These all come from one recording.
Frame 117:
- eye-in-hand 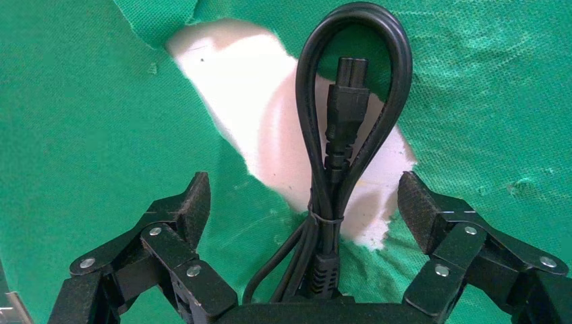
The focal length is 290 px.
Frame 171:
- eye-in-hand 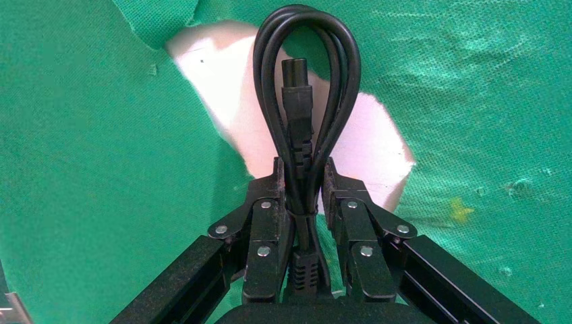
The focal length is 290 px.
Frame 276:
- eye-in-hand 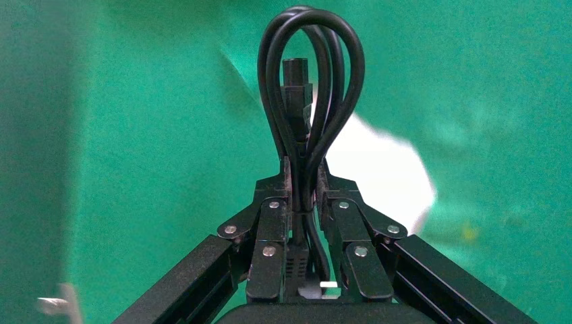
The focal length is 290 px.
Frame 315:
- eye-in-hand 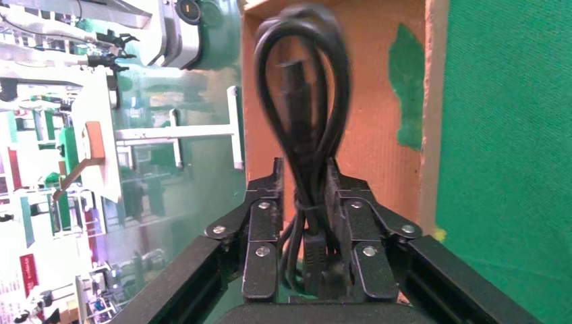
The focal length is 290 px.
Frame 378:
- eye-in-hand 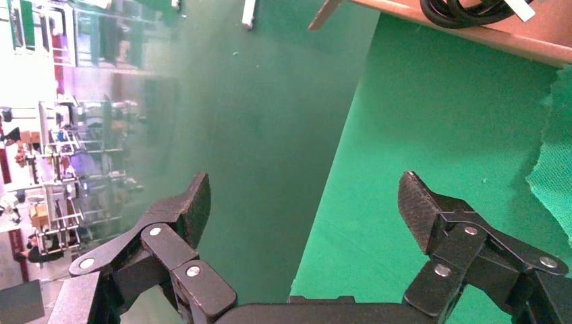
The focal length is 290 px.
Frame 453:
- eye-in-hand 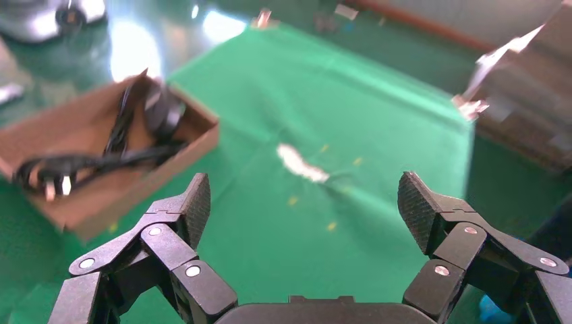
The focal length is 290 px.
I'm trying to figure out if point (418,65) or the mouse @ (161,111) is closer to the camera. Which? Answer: the mouse @ (161,111)
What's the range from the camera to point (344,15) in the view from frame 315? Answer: approximately 27.8 cm
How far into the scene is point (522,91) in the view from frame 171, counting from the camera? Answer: approximately 14.6 cm
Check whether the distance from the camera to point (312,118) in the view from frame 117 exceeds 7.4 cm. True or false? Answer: true
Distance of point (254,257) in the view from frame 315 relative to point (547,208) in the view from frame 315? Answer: approximately 21.3 cm
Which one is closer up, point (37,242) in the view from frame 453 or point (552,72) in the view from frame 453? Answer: point (37,242) in the view from frame 453
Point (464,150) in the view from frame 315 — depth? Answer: approximately 22.6 cm
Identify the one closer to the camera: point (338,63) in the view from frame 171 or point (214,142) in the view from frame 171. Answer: point (338,63) in the view from frame 171
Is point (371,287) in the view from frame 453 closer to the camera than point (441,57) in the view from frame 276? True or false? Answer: false
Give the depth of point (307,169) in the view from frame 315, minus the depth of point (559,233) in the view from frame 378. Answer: -7.2 cm
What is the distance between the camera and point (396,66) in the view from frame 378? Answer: approximately 29.4 cm
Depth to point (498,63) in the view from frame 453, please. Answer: approximately 155.8 cm
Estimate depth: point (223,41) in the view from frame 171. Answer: approximately 16.5 cm
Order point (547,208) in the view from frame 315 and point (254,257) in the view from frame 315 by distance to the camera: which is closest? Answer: point (254,257) in the view from frame 315
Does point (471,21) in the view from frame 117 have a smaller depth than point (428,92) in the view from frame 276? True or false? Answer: true
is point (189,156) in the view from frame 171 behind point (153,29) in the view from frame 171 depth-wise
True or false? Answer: true
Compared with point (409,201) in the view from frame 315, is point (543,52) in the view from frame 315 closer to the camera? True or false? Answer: true
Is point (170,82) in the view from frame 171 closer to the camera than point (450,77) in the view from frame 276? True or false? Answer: true
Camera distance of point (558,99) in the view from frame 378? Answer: approximately 21.1 cm
